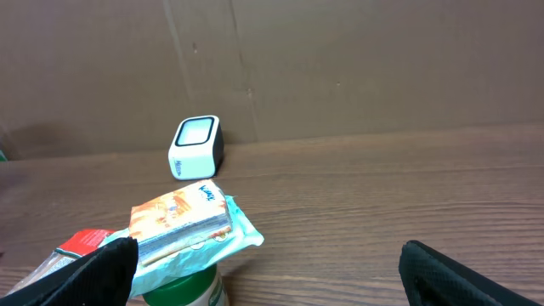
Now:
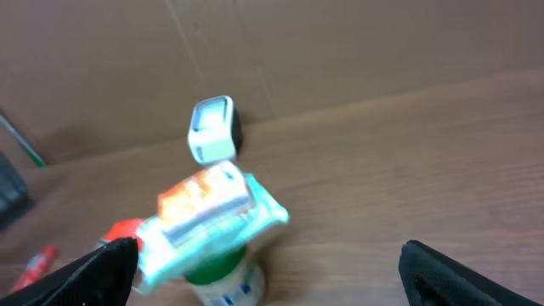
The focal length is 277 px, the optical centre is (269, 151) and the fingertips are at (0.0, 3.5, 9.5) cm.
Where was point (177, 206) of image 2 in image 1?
[151, 219]
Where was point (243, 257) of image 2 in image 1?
[211, 280]
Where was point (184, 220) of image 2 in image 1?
[155, 235]
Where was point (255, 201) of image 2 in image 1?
[232, 224]
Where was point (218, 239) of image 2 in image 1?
[187, 259]
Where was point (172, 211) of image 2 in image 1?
[144, 224]
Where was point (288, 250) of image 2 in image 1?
[257, 279]
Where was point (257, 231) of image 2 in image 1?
[229, 255]
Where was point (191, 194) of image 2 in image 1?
[167, 208]
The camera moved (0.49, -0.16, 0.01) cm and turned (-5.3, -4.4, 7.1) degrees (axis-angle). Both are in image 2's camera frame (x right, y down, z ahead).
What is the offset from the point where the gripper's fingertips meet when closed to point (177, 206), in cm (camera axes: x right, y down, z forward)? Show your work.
Match in image 1: (151, 219)
Lens distortion: small
With the camera's turn undone = (151, 219) rotated by (5.3, 4.4, -7.1) degrees = (185, 203)
Shift in x = 185 - 177 = 8 px, too small to triangulate
Depth by eye ~ 22.5 cm
Right of the camera = (x - centre x) * depth / focal length = (177 - 269) * 22.5 / 277 = -7.5 cm
Down from the camera = (y - centre y) * depth / focal length = (206 - 151) * 22.5 / 277 = 4.5 cm
Offset = (right, down, depth) - fingertips = (-7.5, 4.5, 22.5) - (0.0, 3.5, 9.5) = (-7.5, 1.0, 13.0) cm
Would the fingertips close on that exact spot? no
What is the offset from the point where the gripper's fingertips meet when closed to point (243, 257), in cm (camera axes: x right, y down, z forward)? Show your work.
Match in image 1: (211, 280)
Lens distortion: small
With the camera's turn undone = (211, 280) rotated by (5.3, 4.4, -7.1) degrees = (249, 253)
Shift in x = 249 - 243 = 6 px, too small to triangulate
Depth by eye ~ 24.4 cm
Right of the camera = (x - centre x) * depth / focal length = (243 - 269) * 24.4 / 277 = -2.3 cm
Down from the camera = (y - centre y) * depth / focal length = (257 - 151) * 24.4 / 277 = 9.3 cm
Offset = (right, down, depth) - fingertips = (-2.3, 9.3, 24.4) - (0.0, 3.5, 9.5) = (-2.3, 5.8, 14.9) cm
Would the fingertips close on that exact spot? no
